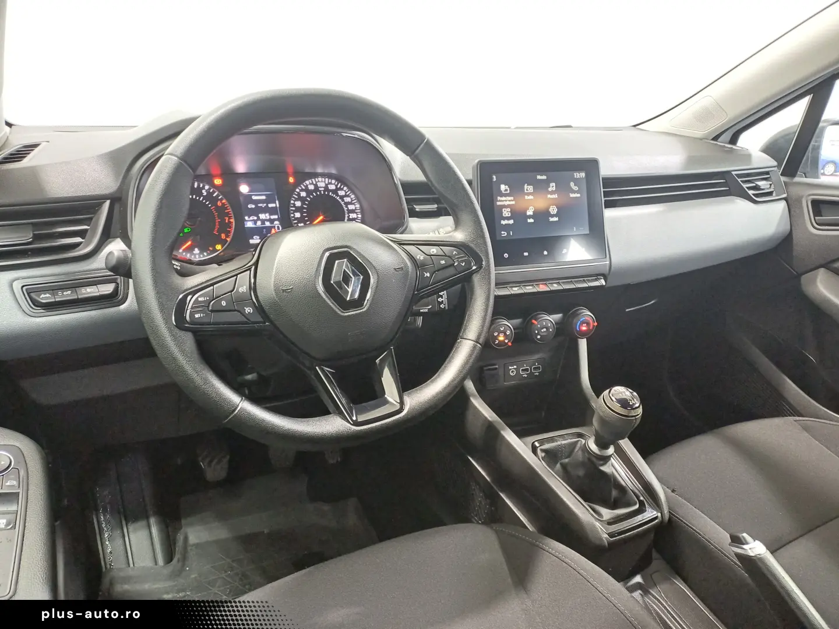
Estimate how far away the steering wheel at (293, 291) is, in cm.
62.9
